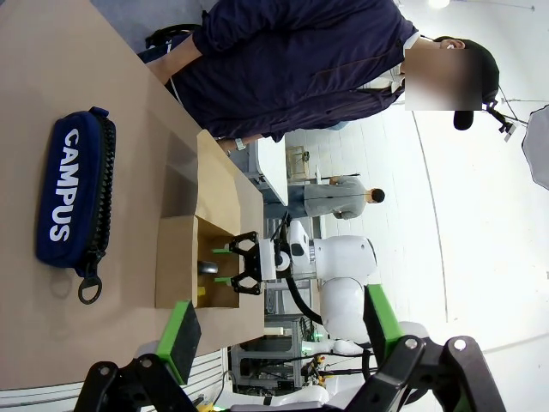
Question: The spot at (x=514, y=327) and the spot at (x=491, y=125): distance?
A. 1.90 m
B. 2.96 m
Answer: B. 2.96 m

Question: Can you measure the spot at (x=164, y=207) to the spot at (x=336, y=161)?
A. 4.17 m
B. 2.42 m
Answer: A. 4.17 m

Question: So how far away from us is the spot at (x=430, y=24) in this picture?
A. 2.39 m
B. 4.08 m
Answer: B. 4.08 m

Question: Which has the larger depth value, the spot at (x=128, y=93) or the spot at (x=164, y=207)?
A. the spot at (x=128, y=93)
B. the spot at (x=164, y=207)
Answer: B. the spot at (x=164, y=207)

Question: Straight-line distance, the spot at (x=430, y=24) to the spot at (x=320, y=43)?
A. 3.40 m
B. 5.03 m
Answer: B. 5.03 m

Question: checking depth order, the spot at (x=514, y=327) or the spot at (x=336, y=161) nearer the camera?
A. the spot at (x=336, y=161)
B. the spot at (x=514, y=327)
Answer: B. the spot at (x=514, y=327)

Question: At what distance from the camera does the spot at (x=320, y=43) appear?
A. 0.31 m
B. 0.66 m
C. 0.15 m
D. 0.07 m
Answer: B. 0.66 m

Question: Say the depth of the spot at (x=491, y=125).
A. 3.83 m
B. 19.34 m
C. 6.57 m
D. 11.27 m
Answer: A. 3.83 m

